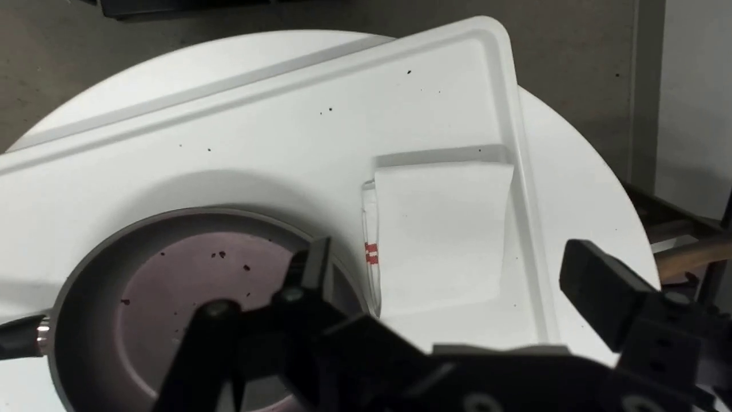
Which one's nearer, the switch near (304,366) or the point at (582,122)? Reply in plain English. This image doesn't seem to have a switch in it.
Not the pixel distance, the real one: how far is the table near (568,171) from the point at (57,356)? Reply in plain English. The distance is about 559mm.
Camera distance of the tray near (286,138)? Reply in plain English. It's roughly 427mm from the lens.
